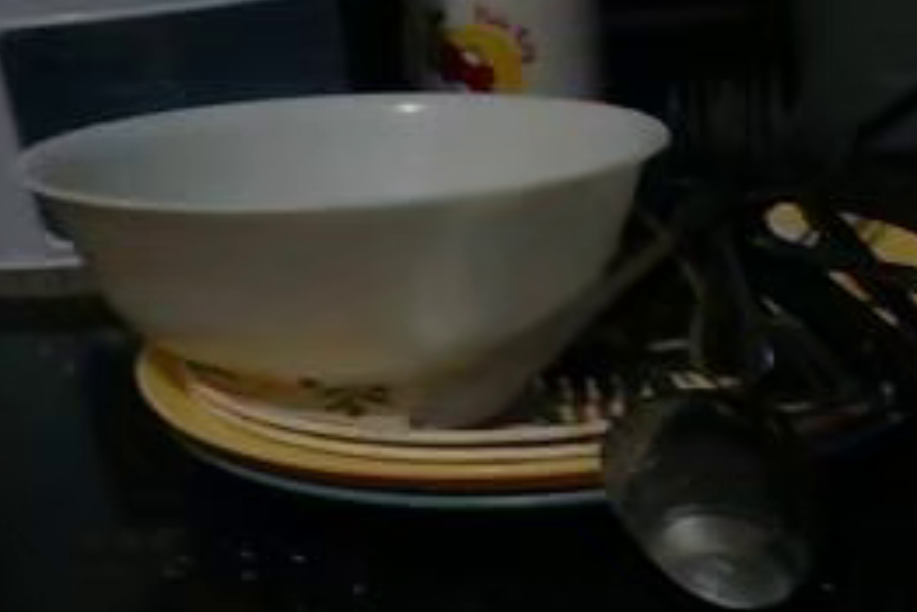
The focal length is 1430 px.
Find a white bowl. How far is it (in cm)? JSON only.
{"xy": [334, 239], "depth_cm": 28.5}
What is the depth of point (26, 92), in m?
0.480
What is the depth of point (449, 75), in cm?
59.2
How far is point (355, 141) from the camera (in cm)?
41.6
